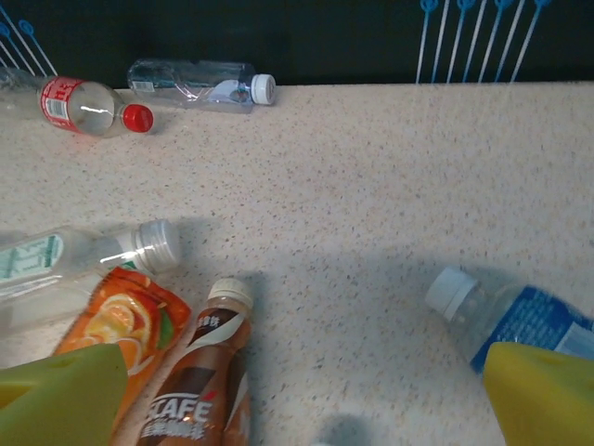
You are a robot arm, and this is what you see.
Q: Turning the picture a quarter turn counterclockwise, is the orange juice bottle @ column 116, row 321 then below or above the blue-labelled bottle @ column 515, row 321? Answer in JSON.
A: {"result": "below"}
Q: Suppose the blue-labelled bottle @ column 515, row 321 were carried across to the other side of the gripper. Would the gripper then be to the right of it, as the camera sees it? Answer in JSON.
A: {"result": "yes"}
